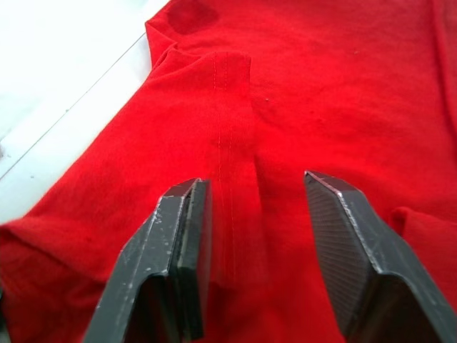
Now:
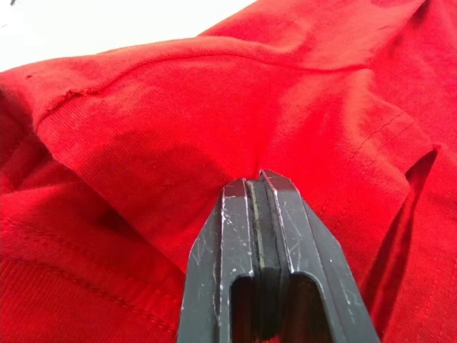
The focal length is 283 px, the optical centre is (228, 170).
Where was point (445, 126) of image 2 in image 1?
[408, 184]
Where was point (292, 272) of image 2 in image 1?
moved
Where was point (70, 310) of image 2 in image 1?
out of view
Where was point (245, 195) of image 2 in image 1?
on the gripper
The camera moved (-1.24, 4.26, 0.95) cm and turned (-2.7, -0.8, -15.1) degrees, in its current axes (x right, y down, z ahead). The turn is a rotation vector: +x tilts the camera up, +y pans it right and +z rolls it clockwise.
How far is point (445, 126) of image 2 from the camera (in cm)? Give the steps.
Same point in image 1: (408, 184)
Lens distortion: small
Without the rotation = (408, 184) rotated by (2.7, 0.8, 15.1) degrees = (404, 218)
Parallax in y = 218 - 126 = 92 px
Pixels from centre = 218 - 170 = 48 px
Depth = (focal length * move down - pixels from centre * move ahead) / parallax = (283 * 4.26 - 48 * 0.95) / 92 = (1205.58 - 45.6) / 92 = 1159.98 / 92 = 12.6 cm
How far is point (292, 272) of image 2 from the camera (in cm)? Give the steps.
Same point in image 1: it moved, so can't triangulate
Depth by eye: about 5.6 cm
